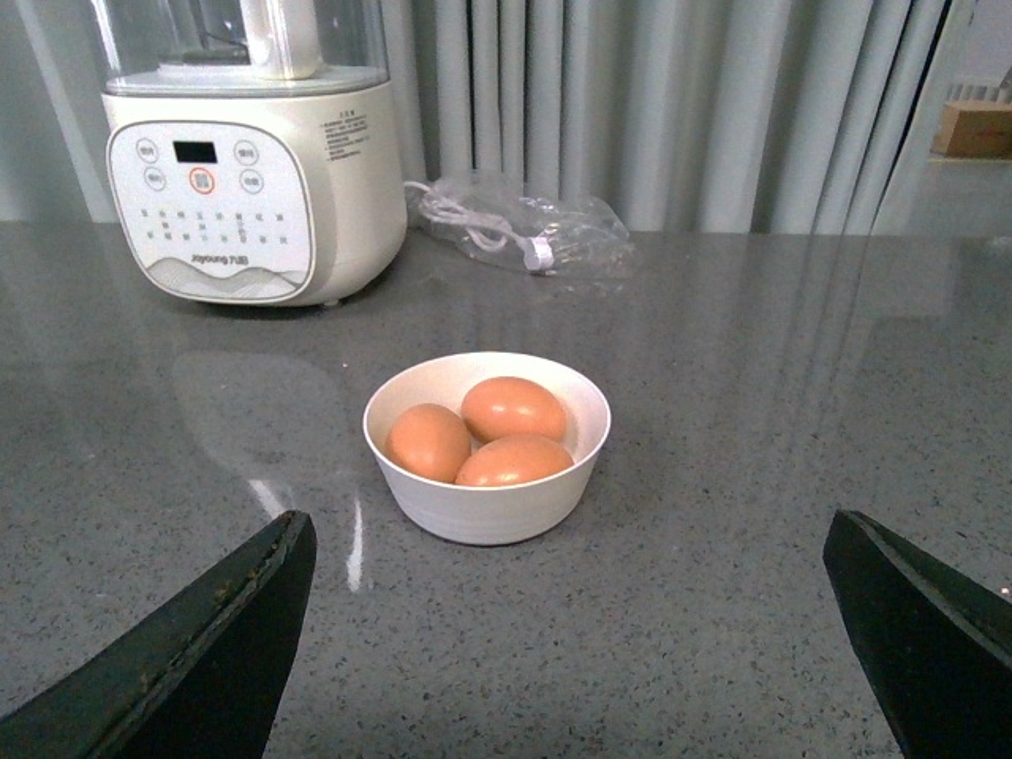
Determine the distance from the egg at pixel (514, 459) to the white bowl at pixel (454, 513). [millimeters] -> 35 millimeters.
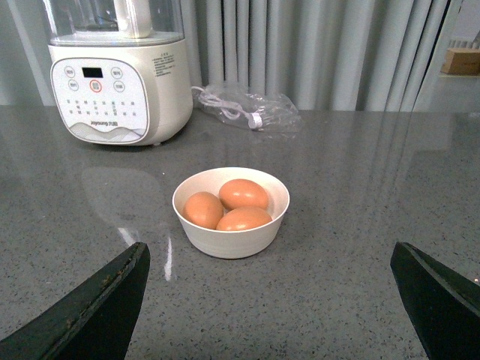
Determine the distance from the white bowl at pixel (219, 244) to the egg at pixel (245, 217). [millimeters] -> 34 millimeters.
